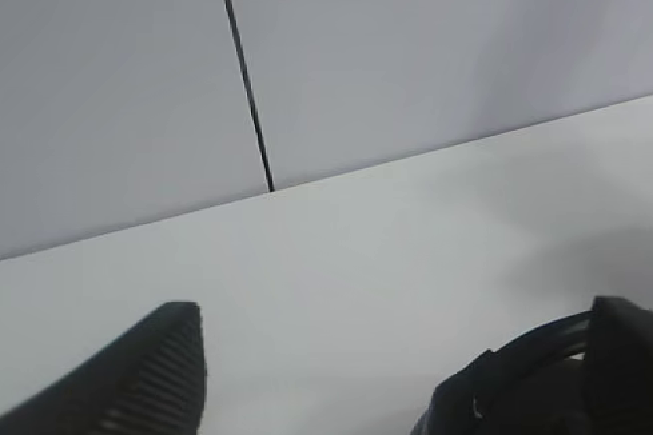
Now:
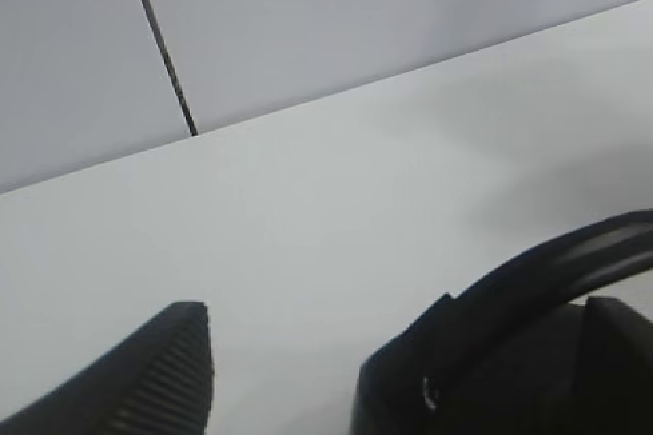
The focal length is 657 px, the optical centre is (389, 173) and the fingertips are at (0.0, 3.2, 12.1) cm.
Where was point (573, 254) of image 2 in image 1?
[571, 330]
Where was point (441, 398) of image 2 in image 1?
[485, 411]
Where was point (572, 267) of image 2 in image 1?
[571, 337]
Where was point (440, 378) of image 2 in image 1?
[484, 399]
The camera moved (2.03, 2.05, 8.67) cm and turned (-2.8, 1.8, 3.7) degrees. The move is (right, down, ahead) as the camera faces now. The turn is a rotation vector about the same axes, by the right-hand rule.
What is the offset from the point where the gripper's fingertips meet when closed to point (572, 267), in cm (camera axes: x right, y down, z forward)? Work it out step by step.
In image 1: (571, 337)
Lens distortion: small, but the point shifts too little to triangulate reliably
Depth by eye ≈ 11.4 cm
Right of the camera = (x - centre x) × depth / focal length = (572 - 389) × 11.4 / 657 = 3.2 cm
Down from the camera = (y - centre y) × depth / focal length = (267 - 173) × 11.4 / 657 = 1.6 cm
Offset = (right, down, depth) - fingertips = (3.2, 1.6, 11.4) - (0.0, 3.2, 12.1) = (3.2, -1.6, -0.7) cm
If I closed now, would that point be between the fingertips? maybe
